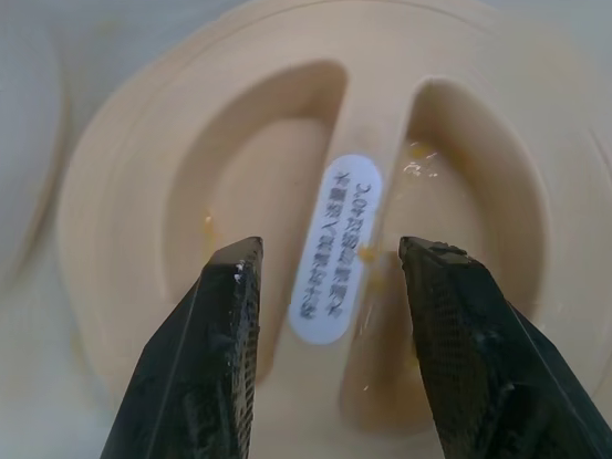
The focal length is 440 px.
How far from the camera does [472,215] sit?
10.3 centimetres

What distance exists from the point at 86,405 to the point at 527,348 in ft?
0.35

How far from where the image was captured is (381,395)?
9.7cm

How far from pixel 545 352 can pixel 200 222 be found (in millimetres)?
79

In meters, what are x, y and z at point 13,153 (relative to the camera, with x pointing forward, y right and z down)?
(0.113, -0.079, -0.021)

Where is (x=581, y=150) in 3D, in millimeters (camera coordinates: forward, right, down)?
(95, 59, -17)

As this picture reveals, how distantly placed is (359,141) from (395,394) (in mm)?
55

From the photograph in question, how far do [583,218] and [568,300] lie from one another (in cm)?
1.7

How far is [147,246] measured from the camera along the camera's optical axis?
0.10m

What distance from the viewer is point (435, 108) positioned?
0.10 metres

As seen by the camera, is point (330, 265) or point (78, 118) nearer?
point (330, 265)

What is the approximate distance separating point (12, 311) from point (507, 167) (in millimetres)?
136

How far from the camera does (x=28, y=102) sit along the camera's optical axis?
11.6 cm

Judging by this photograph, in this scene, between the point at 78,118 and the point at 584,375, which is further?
the point at 78,118

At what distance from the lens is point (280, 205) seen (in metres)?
0.11

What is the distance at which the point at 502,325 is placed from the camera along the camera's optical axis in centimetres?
7.3

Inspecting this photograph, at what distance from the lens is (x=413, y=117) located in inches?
3.99

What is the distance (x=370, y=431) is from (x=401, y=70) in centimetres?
7.7

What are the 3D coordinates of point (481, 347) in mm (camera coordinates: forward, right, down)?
(68, 27, 18)

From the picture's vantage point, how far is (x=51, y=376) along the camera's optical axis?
0.12m
